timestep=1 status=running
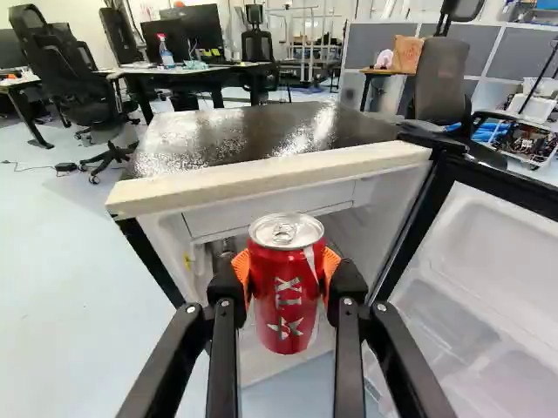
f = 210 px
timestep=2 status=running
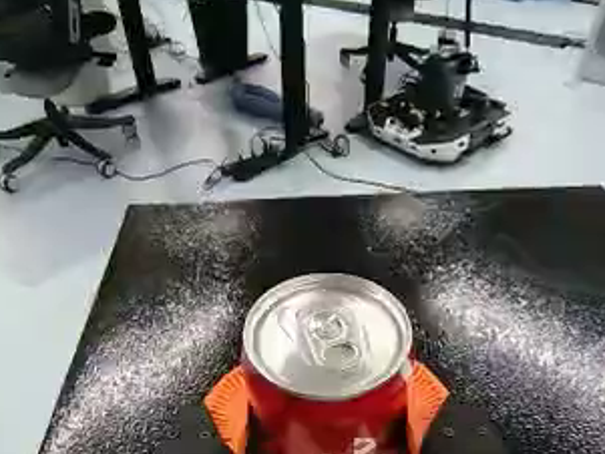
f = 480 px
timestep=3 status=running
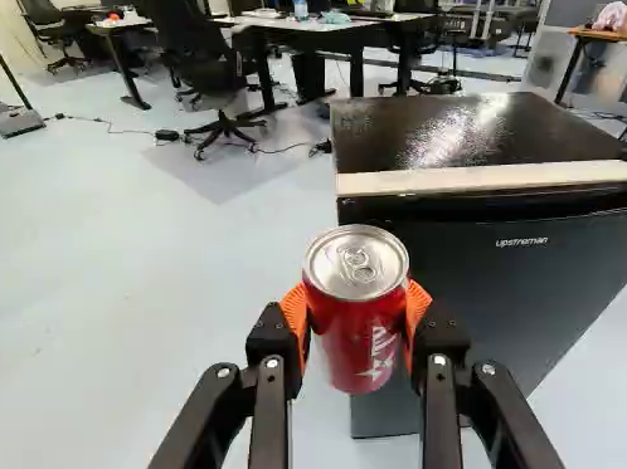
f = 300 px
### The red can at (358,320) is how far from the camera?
Around 14.7 centimetres.

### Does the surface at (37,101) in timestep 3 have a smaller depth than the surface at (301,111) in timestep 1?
No.

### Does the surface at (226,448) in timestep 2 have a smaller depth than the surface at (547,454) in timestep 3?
No.

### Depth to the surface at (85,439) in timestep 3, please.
Around 95.2 centimetres.

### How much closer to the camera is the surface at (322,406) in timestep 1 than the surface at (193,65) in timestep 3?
131.3 centimetres.

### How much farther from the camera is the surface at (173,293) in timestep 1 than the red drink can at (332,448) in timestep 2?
16.8 centimetres.

